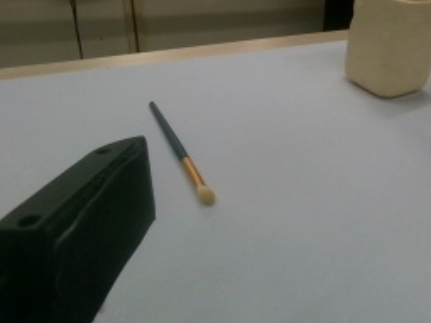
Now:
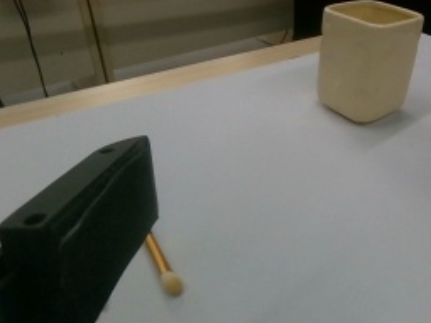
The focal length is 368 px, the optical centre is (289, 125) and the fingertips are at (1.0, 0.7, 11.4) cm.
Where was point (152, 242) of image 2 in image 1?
[188, 162]
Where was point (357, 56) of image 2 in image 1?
[386, 30]
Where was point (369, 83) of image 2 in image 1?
[394, 57]
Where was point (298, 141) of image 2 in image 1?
[323, 106]
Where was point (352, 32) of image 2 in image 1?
[382, 8]
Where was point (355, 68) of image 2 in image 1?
[383, 42]
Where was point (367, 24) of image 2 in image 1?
[398, 0]
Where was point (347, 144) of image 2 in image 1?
[370, 115]
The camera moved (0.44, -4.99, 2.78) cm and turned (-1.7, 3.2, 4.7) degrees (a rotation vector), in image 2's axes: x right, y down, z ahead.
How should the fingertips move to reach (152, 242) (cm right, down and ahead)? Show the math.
Match in image 1: (188, 162)
Lens distortion: small
Corrected for the turn = (188, 162) rotated by (1.7, -3.2, -4.7) degrees = (169, 161)
Disparity in y = 161 - 242 = -81 px
Pixels from centre = 161 - 125 = 36 px
Depth = (focal length · move down - pixels from centre · move ahead) / disparity = (368 · (-4.99) - 36 · 2.78) / (-81) = (-1836.32 - 100.08) / (-81) = -1936.4 / (-81) = 23.9 cm
Right of the camera = (x - centre x) · depth / focal length = (152 - 289) · 23.9 / 368 = -8.9 cm
Down from the camera = (y - centre y) · depth / focal length = (242 - 125) · 23.9 / 368 = 7.6 cm
From the fingertips = (right, down, depth) - fingertips = (-8.9, 7.6, 23.9) - (1.0, 0.7, 11.4) = (-9.9, 6.9, 12.5) cm
Between the fingers? no
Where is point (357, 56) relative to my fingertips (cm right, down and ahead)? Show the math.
Match in image 1: (386, 30)
Lens distortion: small
Corrected for the turn = (386, 30) rotated by (1.7, -3.2, -4.7) degrees = (357, 13)
Disparity in y = 13 - 56 = -43 px
Pixels from centre = 13 - 125 = -112 px
Depth = (focal length · move down - pixels from centre · move ahead) / disparity = (368 · (-4.99) - (-112) · 2.78) / (-43) = (-1836.32 - (-311.36)) / (-43) = -1524.96 / (-43) = 35.5 cm
Right of the camera = (x - centre x) · depth / focal length = (357 - 289) · 35.5 / 368 = 6.6 cm
Down from the camera = (y - centre y) · depth / focal length = (56 - 125) · 35.5 / 368 = -6.7 cm
From the fingertips = (right, down, depth) - fingertips = (6.6, -6.7, 35.5) - (1.0, 0.7, 11.4) = (5.6, -7.4, 24.1) cm
Between the fingers? no
